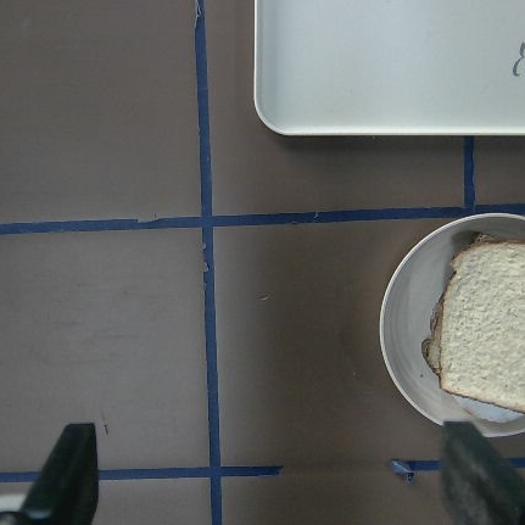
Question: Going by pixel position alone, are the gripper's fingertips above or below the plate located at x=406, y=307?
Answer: Below.

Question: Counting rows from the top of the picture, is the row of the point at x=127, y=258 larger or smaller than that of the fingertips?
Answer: Smaller.

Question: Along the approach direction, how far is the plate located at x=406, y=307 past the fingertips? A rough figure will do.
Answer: About 353mm.

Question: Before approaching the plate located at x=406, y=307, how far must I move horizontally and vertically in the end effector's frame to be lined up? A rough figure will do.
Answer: Right: 154mm; down: 49mm.

